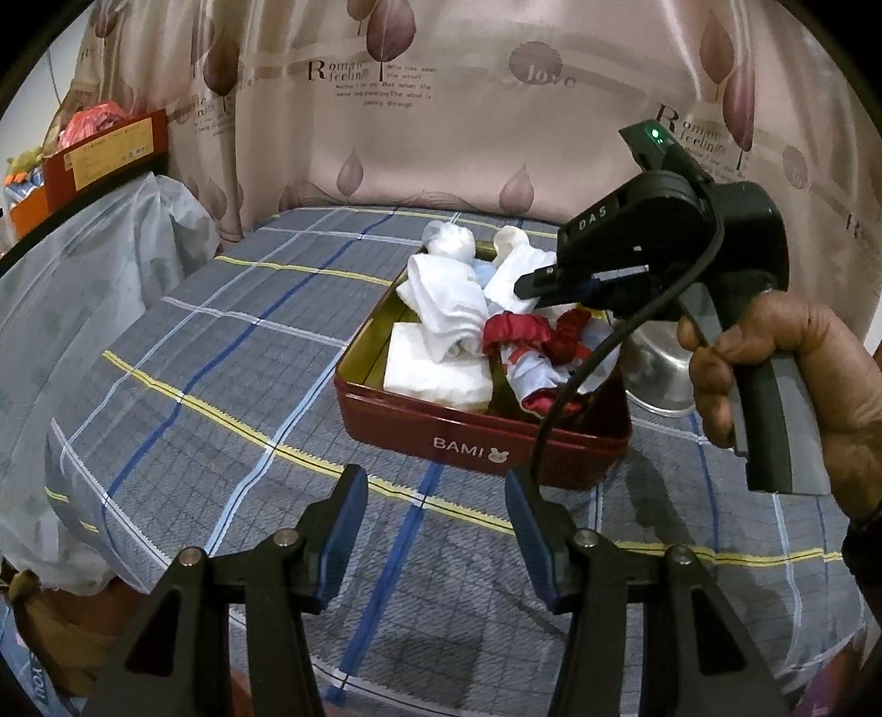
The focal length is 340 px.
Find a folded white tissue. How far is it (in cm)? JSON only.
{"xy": [435, 370], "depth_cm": 22.2}
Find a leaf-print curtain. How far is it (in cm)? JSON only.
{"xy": [467, 110], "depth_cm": 39.1}
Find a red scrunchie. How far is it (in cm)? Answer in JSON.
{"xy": [524, 331], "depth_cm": 19.6}
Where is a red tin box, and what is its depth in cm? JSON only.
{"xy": [479, 438], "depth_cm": 18.3}
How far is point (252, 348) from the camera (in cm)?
27.1
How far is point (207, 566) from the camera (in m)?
0.06
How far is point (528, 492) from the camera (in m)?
0.10
